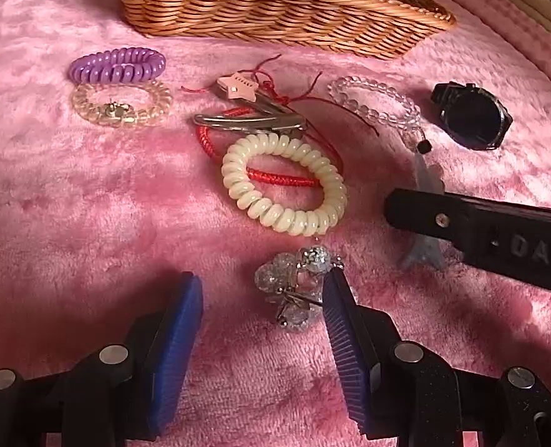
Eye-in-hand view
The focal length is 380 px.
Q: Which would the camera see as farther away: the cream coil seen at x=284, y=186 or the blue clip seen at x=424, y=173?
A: the blue clip
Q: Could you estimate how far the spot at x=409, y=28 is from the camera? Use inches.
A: 10.6in
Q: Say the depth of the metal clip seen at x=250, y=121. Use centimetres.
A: 19.0cm
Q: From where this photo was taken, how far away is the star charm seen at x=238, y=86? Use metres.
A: 0.201m
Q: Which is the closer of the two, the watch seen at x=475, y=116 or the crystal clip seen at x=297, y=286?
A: the crystal clip
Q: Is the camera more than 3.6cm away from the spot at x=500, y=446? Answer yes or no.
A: yes
